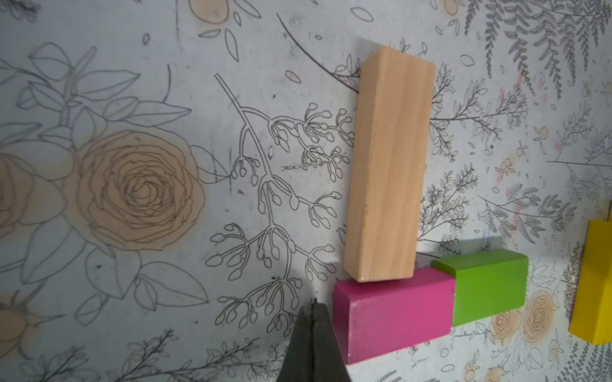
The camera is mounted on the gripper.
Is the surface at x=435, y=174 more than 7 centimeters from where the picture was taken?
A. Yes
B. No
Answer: A.
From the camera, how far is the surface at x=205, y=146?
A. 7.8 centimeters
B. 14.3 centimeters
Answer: A.
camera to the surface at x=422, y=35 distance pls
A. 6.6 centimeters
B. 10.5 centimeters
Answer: B.
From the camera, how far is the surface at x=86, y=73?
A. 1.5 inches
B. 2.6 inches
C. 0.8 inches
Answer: B.
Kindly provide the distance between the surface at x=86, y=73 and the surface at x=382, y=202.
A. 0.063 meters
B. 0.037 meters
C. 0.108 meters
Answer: C.
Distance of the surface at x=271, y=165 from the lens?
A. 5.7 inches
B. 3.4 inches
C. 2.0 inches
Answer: B.
